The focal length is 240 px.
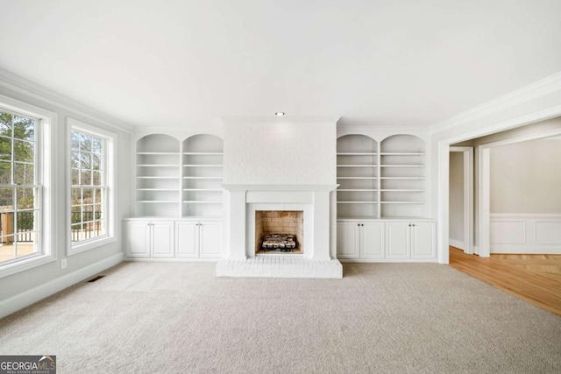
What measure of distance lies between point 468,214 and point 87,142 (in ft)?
24.2

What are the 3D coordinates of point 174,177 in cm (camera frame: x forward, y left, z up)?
(488, 211, 19)

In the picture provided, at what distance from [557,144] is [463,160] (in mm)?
1917

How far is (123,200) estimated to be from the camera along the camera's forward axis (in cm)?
463

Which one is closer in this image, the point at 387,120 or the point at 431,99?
the point at 431,99

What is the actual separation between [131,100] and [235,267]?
2.87 meters

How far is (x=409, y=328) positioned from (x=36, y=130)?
488cm

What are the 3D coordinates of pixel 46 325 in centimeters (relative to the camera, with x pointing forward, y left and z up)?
(246, 236, -140)

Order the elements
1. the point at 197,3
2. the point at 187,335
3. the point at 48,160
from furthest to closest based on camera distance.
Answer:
the point at 48,160
the point at 187,335
the point at 197,3

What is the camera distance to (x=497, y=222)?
17.1ft

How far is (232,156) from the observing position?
4.21 meters

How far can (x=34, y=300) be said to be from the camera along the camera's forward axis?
2920 millimetres

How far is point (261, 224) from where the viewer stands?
461 cm

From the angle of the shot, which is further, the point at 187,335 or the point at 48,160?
the point at 48,160

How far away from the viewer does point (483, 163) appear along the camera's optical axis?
496cm

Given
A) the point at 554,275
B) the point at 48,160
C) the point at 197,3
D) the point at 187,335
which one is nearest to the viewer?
the point at 197,3

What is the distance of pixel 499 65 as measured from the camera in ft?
7.65

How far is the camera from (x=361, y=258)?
4.58 metres

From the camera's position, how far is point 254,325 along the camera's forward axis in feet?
8.16

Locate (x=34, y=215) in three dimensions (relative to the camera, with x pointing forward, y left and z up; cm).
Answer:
(307, 309, -36)

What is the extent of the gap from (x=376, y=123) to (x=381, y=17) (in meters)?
3.02

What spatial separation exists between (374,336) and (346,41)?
2.63m
